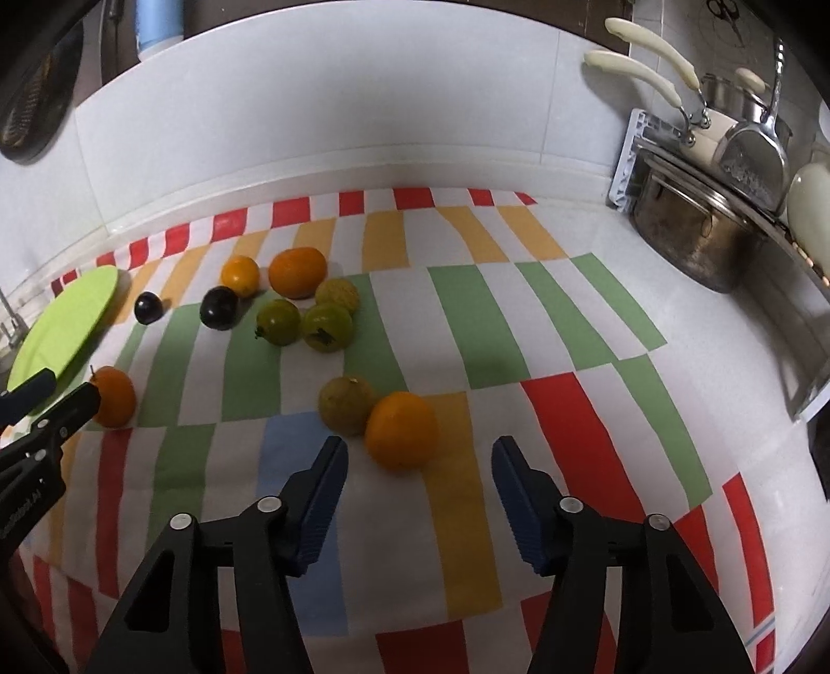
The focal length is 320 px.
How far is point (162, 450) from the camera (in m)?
0.13
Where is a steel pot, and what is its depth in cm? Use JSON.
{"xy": [667, 204], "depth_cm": 26.0}
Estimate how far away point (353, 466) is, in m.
0.14
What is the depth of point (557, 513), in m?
0.07
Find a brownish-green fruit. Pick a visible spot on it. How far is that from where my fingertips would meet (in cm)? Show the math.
Where the fingertips would meet: pixel (422, 444), depth ≈ 12.9 cm
Brownish-green fruit: pixel (327, 328), depth ≈ 16.8 cm
Ahead = object depth − fingertip depth = 16.8 − 12.9 = 3.9 cm
Right of the fingertips ≈ -5.2 cm
Down from the fingertips ≈ -5.2 cm
Straight-line distance = √(ahead² + right² + down²) = √(3.9² + (-5.2)² + (-5.2)²) = 8.3 cm
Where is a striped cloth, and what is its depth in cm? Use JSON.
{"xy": [491, 312], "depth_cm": 21.1}
